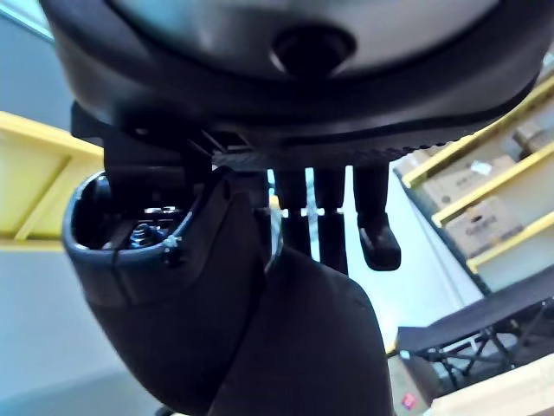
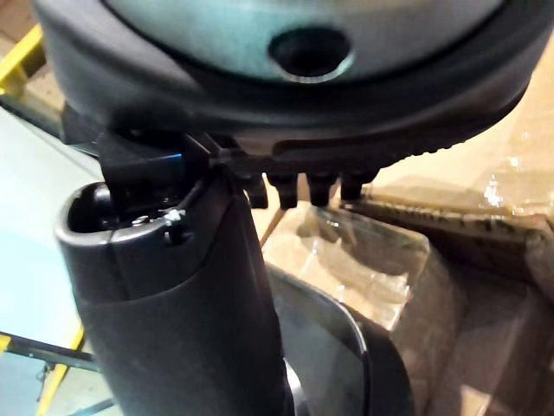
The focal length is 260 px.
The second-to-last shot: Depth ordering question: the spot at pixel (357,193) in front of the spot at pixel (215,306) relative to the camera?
No.
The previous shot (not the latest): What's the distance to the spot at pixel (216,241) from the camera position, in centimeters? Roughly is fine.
Looks like 6 cm.
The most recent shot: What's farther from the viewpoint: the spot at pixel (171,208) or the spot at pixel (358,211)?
It would be the spot at pixel (358,211).
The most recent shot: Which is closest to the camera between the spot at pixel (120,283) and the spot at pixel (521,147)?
Pretty sure it's the spot at pixel (120,283).
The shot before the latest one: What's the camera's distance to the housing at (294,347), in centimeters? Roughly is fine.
About 7 cm.
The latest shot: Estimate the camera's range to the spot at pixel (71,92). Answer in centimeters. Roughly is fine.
I'd estimate 5 cm.
